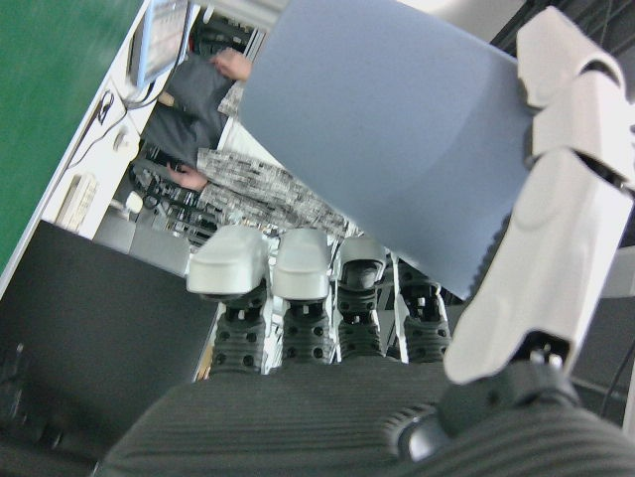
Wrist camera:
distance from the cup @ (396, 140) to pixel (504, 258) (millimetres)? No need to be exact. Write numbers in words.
fifty millimetres
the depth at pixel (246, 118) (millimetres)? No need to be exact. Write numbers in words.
one hundred thirty-one millimetres
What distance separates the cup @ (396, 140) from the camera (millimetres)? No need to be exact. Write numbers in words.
one hundred thirteen millimetres
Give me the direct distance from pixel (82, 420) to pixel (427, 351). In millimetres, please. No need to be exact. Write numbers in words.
six hundred fourteen millimetres
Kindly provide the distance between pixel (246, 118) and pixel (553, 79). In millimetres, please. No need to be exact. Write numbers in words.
seventy-nine millimetres
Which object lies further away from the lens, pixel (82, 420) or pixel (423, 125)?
pixel (82, 420)
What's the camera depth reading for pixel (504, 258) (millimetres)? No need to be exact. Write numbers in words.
seventy-three millimetres
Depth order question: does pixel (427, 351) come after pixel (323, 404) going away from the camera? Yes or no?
yes
